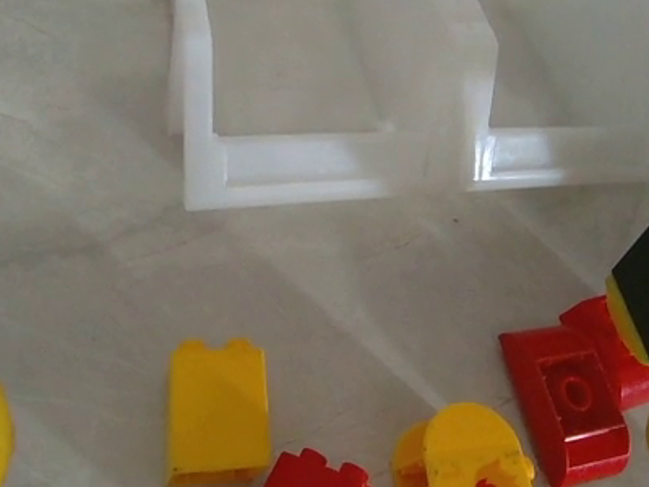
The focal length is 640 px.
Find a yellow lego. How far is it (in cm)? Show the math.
Location: (219, 437)
Edge pixels: (170, 414), (267, 410)
Apparent size = √((267 − 170)² + (414 − 410)²) = 97 px
Physical size ≈ 3.1 cm
Distance from the camera = focal length × physical size ÷ apparent size = 640 × 3.1 ÷ 97 = 20.5 cm
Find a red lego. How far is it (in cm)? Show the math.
Location: (571, 416)
Edge pixels: (524, 415), (609, 387)
Apparent size = √((609 − 524)² + (415 − 387)²) = 89 px
Physical size ≈ 3.6 cm
Distance from the camera = focal length × physical size ÷ apparent size = 640 × 3.6 ÷ 89 = 25.9 cm
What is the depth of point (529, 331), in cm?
27.4
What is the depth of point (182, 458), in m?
0.20
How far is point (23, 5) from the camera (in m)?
0.32
